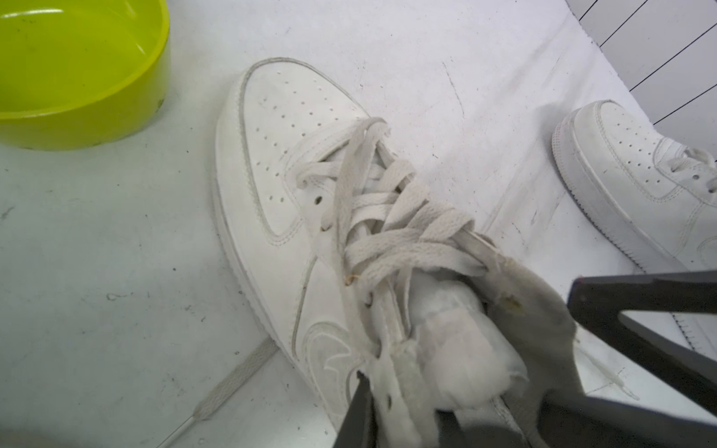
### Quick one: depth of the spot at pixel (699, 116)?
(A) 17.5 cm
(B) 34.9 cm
B

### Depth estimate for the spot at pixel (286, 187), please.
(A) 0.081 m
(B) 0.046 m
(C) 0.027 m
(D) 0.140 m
D

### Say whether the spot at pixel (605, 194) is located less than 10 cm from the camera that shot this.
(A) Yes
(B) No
B

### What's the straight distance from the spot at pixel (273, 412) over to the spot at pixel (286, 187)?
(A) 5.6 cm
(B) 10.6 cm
B

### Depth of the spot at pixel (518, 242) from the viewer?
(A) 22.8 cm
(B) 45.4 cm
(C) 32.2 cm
A

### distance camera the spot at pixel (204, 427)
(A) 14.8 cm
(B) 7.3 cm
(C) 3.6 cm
A

